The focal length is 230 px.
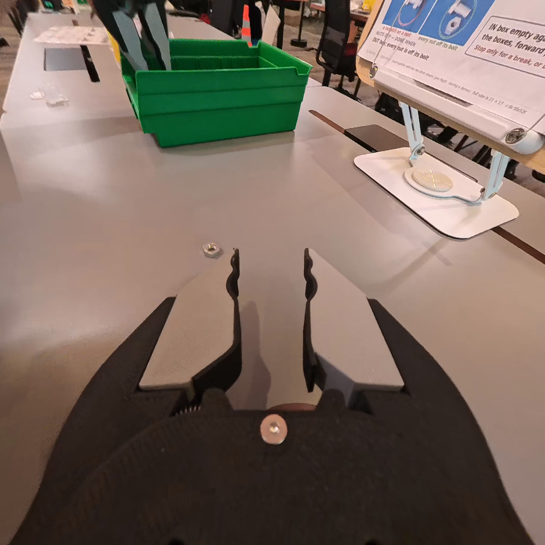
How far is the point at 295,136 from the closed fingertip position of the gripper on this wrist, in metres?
0.401

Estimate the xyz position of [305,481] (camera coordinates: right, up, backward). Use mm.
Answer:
(6, -39, -43)

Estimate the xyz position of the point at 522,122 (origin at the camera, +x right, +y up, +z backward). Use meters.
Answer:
(0.218, 0.131, -0.200)

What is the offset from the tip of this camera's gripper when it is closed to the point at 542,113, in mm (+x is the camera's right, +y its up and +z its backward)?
(226, 118, -38)

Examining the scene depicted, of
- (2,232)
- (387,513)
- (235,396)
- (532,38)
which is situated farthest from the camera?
(2,232)

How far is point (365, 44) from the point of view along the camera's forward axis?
315 millimetres

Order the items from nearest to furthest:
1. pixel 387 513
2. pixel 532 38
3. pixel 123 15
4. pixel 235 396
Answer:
pixel 387 513 → pixel 235 396 → pixel 532 38 → pixel 123 15

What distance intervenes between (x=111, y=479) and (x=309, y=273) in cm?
9.0

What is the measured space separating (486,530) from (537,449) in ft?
0.718

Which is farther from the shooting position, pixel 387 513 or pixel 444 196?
pixel 444 196

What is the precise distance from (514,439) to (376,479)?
0.219 meters

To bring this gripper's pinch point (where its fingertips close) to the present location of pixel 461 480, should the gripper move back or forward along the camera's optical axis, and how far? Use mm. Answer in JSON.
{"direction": "back", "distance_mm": 107}

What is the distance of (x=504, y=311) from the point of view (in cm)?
23.7

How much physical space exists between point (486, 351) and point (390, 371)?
0.724 ft

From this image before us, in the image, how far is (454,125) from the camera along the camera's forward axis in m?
0.249

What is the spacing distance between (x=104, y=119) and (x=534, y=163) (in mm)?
633

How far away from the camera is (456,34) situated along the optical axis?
9.24 inches

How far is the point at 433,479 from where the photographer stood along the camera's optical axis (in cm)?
4.3

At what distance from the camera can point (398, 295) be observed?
0.240m

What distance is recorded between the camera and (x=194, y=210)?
0.975 ft

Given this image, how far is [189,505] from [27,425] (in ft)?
0.645

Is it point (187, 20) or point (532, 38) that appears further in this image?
point (187, 20)

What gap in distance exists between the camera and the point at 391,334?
78mm

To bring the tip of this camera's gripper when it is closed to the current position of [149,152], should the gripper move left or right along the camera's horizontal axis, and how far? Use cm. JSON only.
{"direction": "left", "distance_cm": 20.2}

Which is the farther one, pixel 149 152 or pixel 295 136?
pixel 295 136

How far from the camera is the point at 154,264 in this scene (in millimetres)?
240

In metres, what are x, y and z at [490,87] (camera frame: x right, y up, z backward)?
(0.206, 0.175, -0.216)
